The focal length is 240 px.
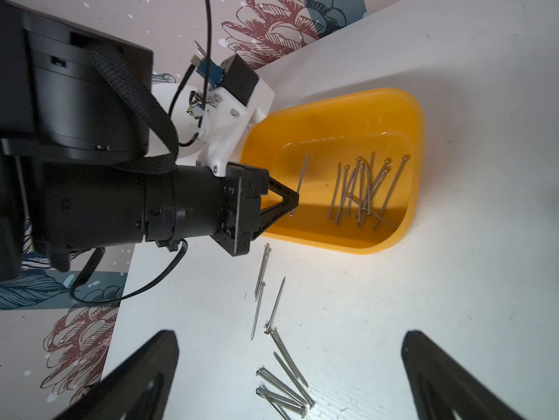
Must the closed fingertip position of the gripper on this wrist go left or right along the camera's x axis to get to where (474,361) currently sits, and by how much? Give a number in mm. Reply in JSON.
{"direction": "right", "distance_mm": 167}

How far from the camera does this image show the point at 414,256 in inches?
9.72

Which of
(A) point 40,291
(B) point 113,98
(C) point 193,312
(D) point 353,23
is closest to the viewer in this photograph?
(B) point 113,98

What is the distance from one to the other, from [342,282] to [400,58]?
0.939ft

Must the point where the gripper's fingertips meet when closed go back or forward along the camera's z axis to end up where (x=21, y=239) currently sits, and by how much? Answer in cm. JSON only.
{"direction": "forward", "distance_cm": 2.0}

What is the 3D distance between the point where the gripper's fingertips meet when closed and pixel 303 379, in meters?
0.239

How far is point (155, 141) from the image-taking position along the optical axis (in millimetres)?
164

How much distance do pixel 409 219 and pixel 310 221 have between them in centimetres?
14.8

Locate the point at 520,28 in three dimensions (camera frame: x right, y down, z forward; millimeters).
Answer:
(255, -178, 235)

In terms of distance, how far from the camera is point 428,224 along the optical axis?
246 millimetres

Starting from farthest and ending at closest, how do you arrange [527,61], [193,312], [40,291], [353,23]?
[40,291]
[193,312]
[353,23]
[527,61]

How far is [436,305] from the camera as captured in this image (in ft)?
0.742

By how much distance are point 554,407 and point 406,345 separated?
194 millimetres

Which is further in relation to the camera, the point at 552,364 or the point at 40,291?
the point at 40,291

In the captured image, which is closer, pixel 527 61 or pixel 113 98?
pixel 113 98

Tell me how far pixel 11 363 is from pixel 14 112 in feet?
2.317

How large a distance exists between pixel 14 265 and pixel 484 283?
0.327 m

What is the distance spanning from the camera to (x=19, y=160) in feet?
0.374

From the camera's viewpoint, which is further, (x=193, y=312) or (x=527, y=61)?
(x=193, y=312)

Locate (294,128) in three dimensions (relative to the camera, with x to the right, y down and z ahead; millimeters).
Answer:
(23, -111, 343)

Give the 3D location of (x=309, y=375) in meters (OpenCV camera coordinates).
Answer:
(0.036, 0.186, 0.284)

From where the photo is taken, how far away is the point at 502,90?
0.764 ft

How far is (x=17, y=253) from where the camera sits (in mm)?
115

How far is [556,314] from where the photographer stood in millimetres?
179

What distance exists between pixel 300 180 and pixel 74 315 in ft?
2.142

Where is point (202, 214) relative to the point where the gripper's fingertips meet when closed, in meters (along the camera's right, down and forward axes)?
(-0.062, -0.046, 0.083)

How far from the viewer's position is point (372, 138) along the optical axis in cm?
30.3
